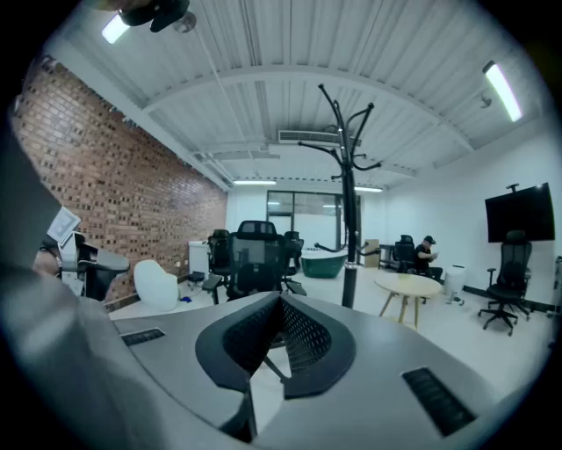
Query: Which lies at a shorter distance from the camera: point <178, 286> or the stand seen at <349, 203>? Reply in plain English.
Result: That would be the stand seen at <349, 203>.
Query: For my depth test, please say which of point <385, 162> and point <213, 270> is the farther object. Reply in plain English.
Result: That's point <385, 162>.
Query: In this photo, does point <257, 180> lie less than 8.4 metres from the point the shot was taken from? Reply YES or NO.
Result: YES
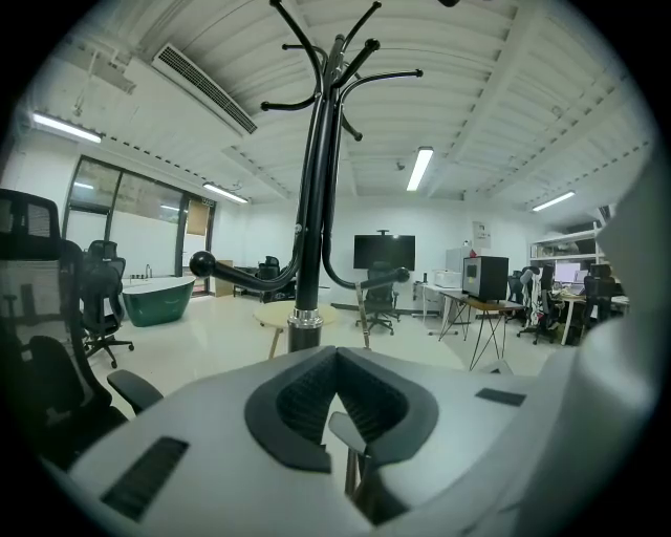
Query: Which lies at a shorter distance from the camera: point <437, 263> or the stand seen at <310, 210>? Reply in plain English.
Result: That would be the stand seen at <310, 210>.
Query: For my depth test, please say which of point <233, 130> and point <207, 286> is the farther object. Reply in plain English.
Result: That's point <207, 286>.
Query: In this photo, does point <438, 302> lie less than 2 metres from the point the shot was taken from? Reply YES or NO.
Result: NO
